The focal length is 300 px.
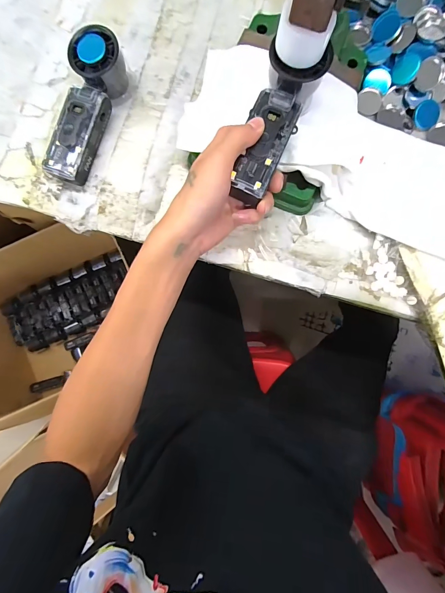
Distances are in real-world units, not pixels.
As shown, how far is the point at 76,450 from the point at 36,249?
839mm

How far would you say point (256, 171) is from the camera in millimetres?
271

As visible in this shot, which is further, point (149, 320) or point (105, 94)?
point (105, 94)

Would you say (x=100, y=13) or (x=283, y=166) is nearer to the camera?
(x=283, y=166)

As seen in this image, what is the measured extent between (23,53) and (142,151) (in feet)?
0.682

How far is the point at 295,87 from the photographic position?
0.916ft

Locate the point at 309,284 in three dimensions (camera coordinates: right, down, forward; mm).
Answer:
(101, -14, 348)

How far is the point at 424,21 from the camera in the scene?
350mm

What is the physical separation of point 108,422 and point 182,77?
39.9 cm

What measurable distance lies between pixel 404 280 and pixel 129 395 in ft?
1.024

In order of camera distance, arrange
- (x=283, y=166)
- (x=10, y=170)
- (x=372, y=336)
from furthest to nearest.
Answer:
1. (x=372, y=336)
2. (x=10, y=170)
3. (x=283, y=166)

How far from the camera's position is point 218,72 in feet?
1.104

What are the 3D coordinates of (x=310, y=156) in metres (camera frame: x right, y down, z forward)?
(0.094, -0.149, 0.317)

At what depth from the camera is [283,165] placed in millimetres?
315

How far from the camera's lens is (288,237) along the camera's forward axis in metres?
0.351

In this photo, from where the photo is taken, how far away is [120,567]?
211 millimetres

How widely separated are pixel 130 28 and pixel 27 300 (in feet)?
3.166

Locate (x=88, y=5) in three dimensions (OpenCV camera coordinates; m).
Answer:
(-0.172, -0.375, 0.384)

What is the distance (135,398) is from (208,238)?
0.165 metres

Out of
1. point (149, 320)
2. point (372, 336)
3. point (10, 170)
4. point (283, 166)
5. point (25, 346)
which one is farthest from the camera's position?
point (25, 346)

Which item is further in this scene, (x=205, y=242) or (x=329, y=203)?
(x=329, y=203)

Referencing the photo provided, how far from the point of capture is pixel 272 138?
0.267 meters

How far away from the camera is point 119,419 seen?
26.9cm
